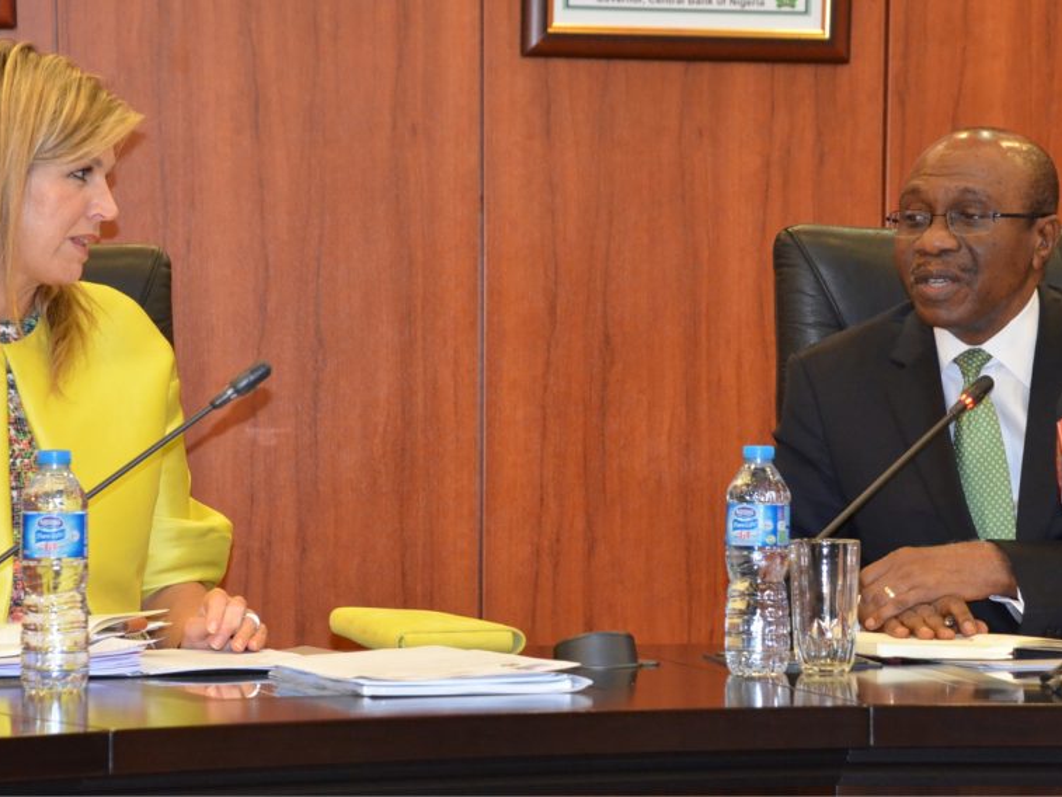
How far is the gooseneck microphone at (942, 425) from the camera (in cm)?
360.7
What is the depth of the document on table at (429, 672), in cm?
323.1
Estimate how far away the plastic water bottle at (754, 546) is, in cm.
344.6
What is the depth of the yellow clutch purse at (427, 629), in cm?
353.2
